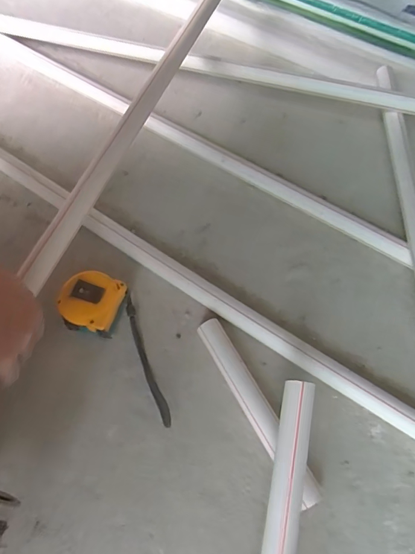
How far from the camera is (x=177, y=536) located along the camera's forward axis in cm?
35.5

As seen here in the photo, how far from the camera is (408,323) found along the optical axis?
0.460m

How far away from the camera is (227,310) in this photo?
1.436ft

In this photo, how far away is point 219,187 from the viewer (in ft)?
1.799

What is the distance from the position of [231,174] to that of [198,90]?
0.200 metres

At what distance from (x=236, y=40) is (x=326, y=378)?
0.614 meters

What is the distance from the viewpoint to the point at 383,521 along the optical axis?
366 millimetres

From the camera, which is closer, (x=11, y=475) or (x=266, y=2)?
(x=11, y=475)

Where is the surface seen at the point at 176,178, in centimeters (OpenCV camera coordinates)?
(-4.3, -13.8, 55.5)

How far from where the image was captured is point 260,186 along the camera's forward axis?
21.49 inches

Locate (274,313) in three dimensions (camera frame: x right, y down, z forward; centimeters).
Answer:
(7.8, 4.3, 46.7)

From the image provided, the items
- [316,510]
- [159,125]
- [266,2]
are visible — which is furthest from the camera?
[266,2]

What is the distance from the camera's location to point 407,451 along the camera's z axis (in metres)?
0.395

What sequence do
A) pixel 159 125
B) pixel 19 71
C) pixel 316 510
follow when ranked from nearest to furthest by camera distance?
pixel 316 510 < pixel 159 125 < pixel 19 71

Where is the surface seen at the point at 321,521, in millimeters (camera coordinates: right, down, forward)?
(104, 223, 362)

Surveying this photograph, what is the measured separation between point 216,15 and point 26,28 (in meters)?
0.323

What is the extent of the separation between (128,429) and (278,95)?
1.845 feet

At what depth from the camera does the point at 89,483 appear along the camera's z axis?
1.223ft

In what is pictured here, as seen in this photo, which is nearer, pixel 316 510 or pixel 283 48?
pixel 316 510

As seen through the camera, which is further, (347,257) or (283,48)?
(283,48)

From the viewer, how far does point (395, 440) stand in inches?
15.73

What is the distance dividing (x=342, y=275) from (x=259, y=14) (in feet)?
1.768

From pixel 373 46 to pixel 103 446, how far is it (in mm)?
740
